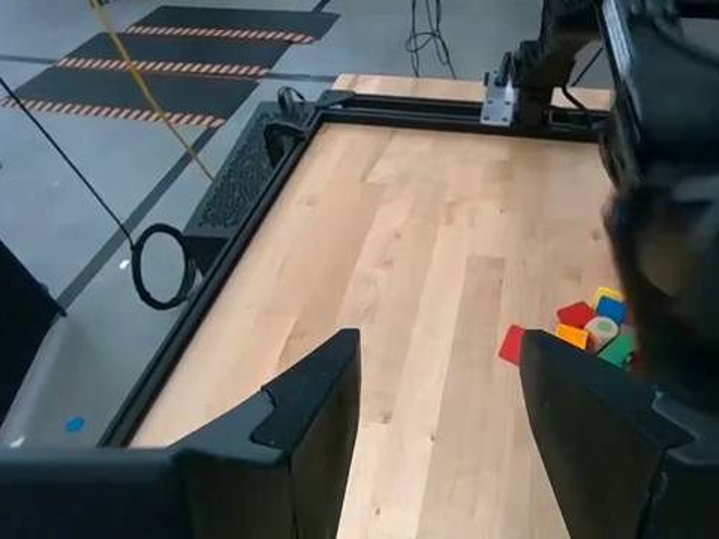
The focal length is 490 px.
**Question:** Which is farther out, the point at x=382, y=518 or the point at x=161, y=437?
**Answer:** the point at x=161, y=437

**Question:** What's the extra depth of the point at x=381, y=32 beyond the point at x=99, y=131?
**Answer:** 1.5 ft

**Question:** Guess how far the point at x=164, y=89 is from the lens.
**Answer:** 9.4 ft

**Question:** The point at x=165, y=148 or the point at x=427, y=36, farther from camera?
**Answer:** the point at x=427, y=36

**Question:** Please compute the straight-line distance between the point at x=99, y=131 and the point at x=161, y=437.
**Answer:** 8.5 ft

